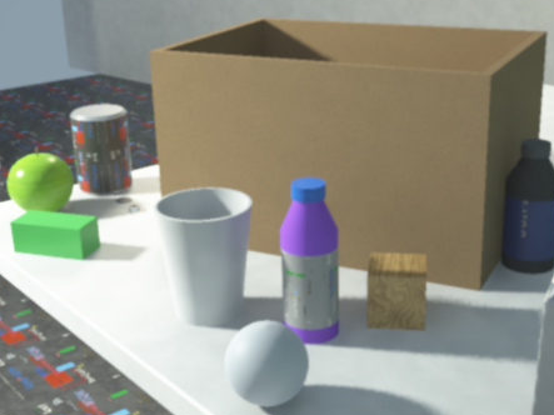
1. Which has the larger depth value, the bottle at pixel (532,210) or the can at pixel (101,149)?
The can
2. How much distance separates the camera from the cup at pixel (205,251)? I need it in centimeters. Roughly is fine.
~80 cm
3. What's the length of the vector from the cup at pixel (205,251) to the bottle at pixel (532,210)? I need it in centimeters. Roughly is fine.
~34 cm
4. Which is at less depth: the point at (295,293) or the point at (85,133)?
The point at (295,293)
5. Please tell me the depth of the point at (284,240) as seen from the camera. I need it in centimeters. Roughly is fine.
~78 cm
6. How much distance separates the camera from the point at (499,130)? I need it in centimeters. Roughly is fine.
~87 cm
